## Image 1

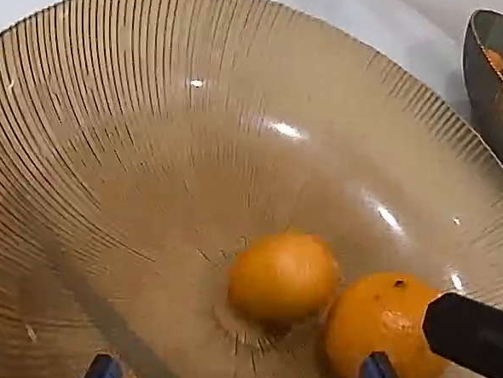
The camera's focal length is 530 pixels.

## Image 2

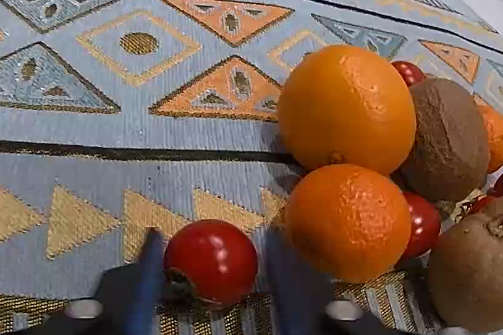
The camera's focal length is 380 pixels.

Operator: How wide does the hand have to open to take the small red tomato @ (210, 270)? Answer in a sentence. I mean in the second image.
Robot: A gripper closing on the small red tomato @ (210, 270) needs an opening of about 0.028 metres.
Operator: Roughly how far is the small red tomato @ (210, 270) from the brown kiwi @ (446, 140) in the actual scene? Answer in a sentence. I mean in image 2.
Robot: A straight line from the small red tomato @ (210, 270) to the brown kiwi @ (446, 140) would be 0.119 metres long.
